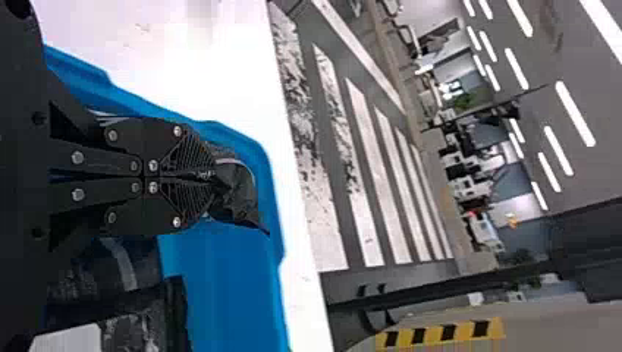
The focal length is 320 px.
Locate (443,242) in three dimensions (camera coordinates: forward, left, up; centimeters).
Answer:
(548.1, -221.5, -117.5)

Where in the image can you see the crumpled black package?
[238, 194]

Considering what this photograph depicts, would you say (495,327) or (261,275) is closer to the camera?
(261,275)

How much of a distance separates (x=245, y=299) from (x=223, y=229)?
0.071 metres

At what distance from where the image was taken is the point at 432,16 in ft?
23.146

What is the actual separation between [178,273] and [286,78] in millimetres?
2293

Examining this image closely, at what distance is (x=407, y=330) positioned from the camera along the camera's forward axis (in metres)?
2.095

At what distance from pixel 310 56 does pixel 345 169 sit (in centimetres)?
116.7

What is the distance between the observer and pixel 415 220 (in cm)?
432.5

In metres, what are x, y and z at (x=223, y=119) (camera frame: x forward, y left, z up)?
(0.415, 0.120, 0.072)

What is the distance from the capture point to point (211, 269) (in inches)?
12.08

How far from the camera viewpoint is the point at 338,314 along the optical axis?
1.901m

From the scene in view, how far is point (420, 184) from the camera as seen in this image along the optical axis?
5.472 meters

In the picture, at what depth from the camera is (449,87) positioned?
24.339ft

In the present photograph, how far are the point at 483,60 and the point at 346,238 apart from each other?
6522 millimetres

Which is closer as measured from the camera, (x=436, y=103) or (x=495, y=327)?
(x=495, y=327)

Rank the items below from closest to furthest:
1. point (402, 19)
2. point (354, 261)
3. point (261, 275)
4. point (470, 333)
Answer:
point (261, 275) < point (470, 333) < point (354, 261) < point (402, 19)

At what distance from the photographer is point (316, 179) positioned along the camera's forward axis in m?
2.251
